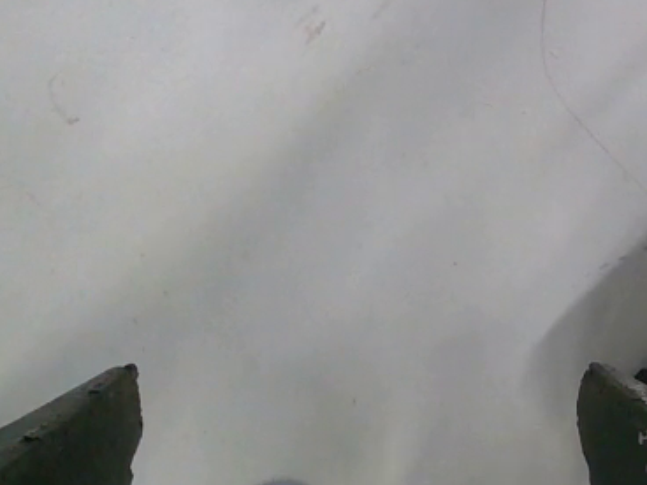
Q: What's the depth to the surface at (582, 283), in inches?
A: I'd say 13.5 inches.
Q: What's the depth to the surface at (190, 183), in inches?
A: I'd say 11.0 inches.
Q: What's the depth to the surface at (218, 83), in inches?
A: I'd say 11.0 inches.
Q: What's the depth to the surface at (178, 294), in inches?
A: I'd say 11.1 inches.
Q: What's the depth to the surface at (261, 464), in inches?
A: I'd say 11.8 inches.
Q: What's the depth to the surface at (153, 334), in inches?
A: I'd say 11.0 inches.
